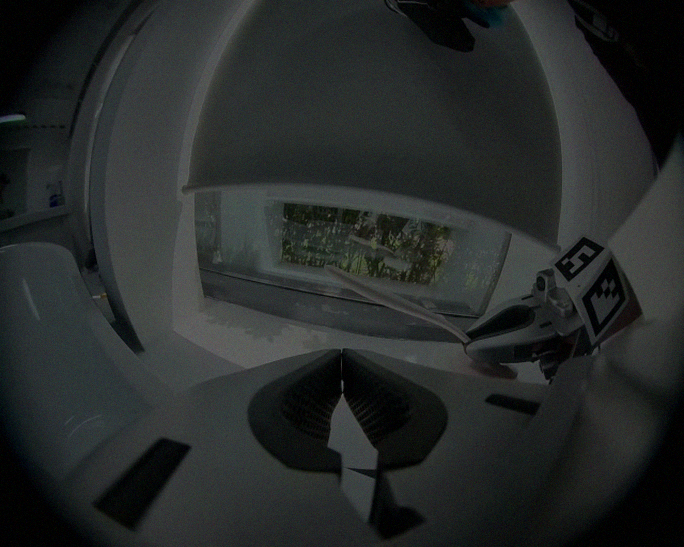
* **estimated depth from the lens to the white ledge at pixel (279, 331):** 35 centimeters
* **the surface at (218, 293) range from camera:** 41 centimeters
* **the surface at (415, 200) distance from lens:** 19 centimeters
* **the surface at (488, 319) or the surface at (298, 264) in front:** The surface at (488, 319)
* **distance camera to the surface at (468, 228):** 46 centimeters
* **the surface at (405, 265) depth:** 55 centimeters
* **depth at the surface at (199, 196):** 53 centimeters
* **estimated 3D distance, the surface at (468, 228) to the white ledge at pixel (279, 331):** 65 centimeters
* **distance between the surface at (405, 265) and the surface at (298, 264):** 41 centimeters
